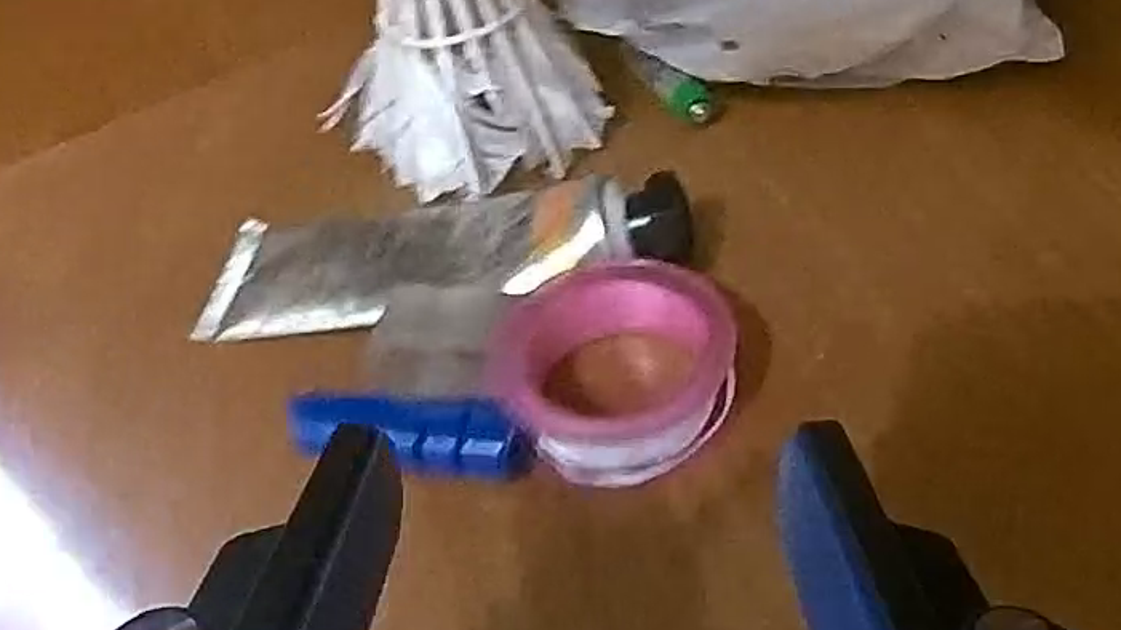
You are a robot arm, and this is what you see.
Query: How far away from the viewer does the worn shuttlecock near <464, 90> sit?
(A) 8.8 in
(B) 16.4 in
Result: (A) 8.8 in
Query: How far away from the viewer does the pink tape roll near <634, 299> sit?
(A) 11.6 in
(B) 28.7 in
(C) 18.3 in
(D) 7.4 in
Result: (D) 7.4 in
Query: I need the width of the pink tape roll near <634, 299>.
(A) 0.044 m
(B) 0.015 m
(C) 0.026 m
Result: (A) 0.044 m
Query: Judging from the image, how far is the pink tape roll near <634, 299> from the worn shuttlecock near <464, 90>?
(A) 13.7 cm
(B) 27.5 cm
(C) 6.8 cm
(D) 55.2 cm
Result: (C) 6.8 cm
